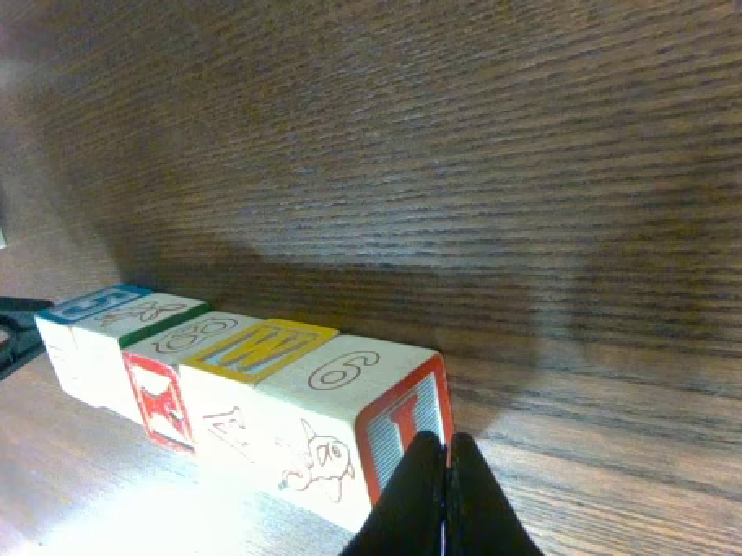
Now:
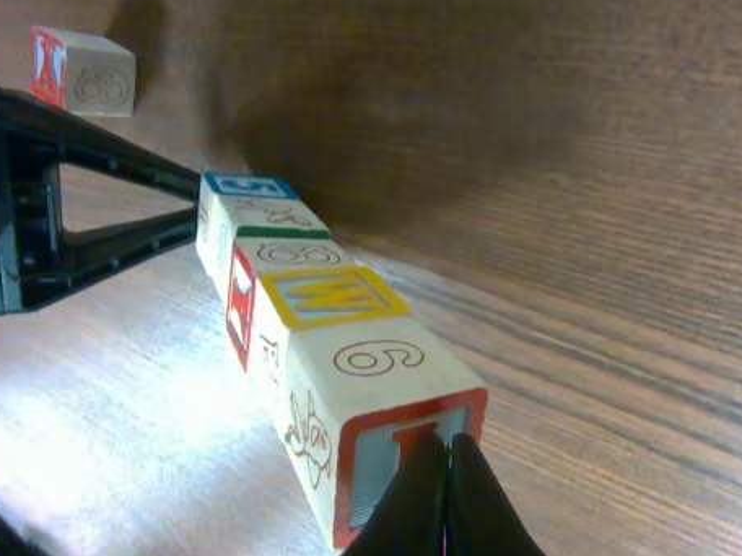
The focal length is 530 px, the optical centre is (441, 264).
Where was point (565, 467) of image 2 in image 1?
hidden
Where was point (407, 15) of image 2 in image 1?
[111, 69]
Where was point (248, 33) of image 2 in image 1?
[34, 137]
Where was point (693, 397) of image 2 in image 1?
[468, 390]
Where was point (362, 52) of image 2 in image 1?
[101, 121]
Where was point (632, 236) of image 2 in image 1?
[343, 224]
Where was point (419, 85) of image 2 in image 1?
[144, 135]
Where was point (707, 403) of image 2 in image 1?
[482, 395]
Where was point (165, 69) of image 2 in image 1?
[7, 194]
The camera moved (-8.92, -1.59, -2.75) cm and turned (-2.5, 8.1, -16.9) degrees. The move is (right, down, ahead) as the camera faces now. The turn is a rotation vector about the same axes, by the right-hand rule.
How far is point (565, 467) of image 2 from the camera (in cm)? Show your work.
In image 1: hidden, so can't triangulate
Depth by eye ≈ 17.3 cm
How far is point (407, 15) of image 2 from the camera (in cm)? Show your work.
In image 1: (111, 69)
Lens distortion: small
With the camera's turn undone = (111, 69) rotated by (2.5, -8.1, 16.9) degrees = (75, -89)
Shift in x = 75 − 407 = -332 px
Pixels from centre = 75 − 441 = -366 px
Depth = (focal length × move right − pixels from centre × move ahead) / shift = (530 × (-8.92) − (-366) × (-2.75)) / (-332) = (-4727.6 − 1006.5) / (-332) = -5734.1 / (-332) = 17.3 cm
